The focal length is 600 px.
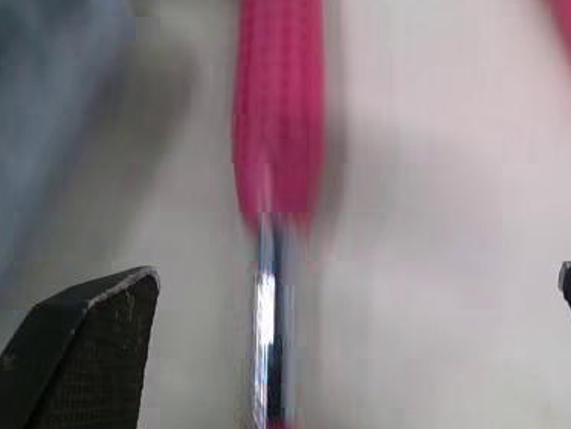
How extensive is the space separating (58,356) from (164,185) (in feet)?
0.239

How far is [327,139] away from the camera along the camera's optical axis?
0.141 meters

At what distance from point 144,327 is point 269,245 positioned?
4.2cm

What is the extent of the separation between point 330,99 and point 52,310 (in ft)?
0.292

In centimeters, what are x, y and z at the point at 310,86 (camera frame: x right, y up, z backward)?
(0.6, 2.9, -13.9)

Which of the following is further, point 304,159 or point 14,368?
point 304,159

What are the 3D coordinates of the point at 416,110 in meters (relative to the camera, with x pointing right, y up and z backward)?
(0.031, 0.025, -0.144)

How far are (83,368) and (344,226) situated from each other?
0.076 meters

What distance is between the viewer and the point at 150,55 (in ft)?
0.474

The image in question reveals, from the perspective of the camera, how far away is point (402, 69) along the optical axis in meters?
0.147

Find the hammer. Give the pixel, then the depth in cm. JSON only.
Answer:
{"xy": [274, 99], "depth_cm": 13.4}

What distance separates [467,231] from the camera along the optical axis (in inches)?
5.29

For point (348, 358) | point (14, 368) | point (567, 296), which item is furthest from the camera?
point (348, 358)

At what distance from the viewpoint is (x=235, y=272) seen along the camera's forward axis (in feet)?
0.431

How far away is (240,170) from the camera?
13.3cm

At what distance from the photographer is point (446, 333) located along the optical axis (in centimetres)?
12.7

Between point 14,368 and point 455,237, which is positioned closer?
point 14,368

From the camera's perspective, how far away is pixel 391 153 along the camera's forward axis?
140 millimetres
